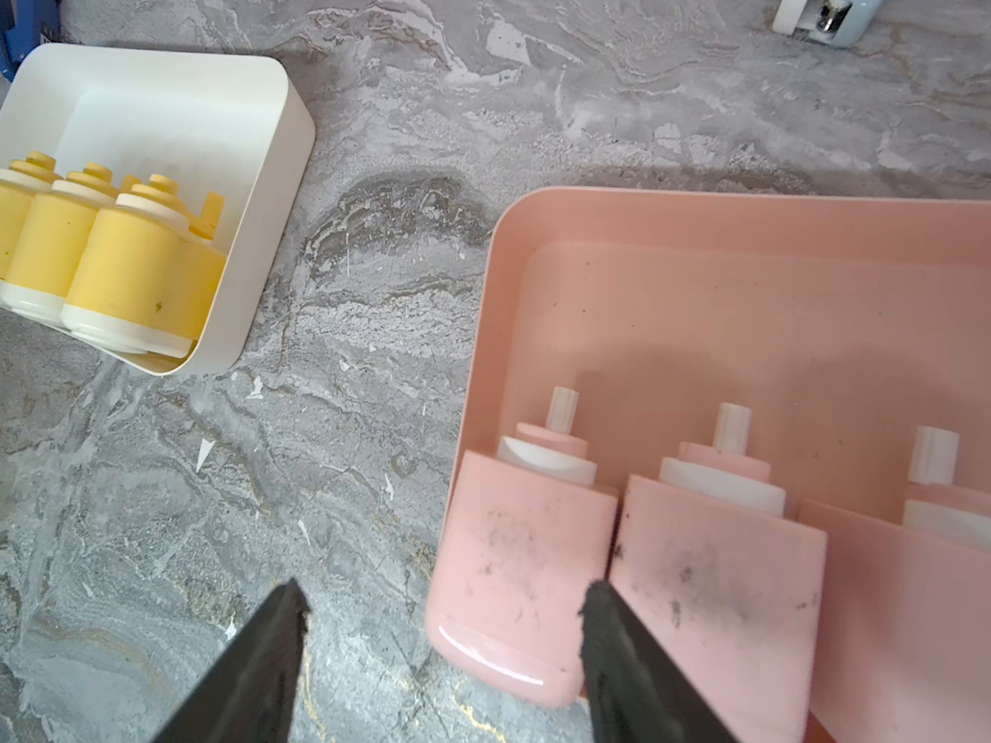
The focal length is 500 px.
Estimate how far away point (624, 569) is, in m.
0.150
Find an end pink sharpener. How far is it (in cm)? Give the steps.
Location: (526, 544)
Edges: (444, 525), (607, 558)
Size in pixels = √((607 − 444)² + (558 − 525)²) = 166 px
Real size ≈ 5.2 cm
Distance from the camera = focal length × real size / size in pixels = 500 × 5.2 / 166 = 15.7 cm
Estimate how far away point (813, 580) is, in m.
0.135
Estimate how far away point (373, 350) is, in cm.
28.2
